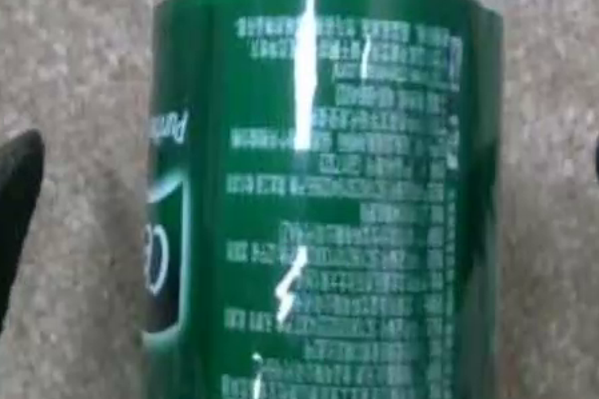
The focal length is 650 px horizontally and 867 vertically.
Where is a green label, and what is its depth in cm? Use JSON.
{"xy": [324, 111], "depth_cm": 9.1}
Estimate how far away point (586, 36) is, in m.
0.156
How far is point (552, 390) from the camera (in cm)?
15.0
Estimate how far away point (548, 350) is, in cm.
15.1
